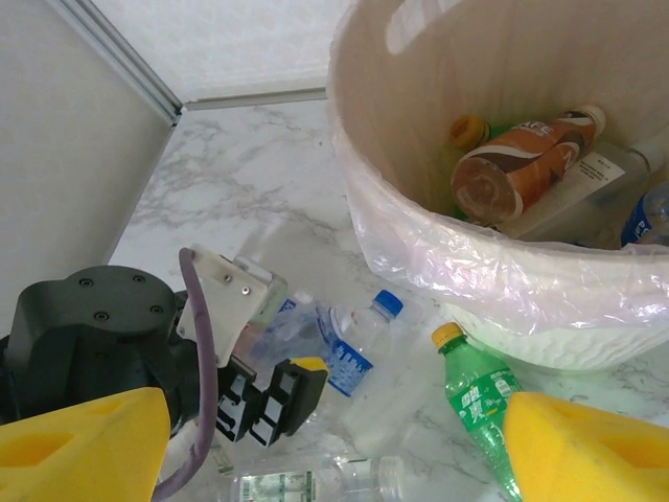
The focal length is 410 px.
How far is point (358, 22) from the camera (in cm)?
24.5
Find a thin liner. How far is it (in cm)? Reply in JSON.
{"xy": [502, 282], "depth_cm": 15.3}
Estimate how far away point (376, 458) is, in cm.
38.0
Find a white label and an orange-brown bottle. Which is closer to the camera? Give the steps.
White label: at (598, 176), depth: about 33.4 cm
Orange-brown bottle: at (523, 157), depth: about 28.6 cm
Compare the depths: 28.6 < 33.4
Closer: orange-brown bottle
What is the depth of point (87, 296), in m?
0.206
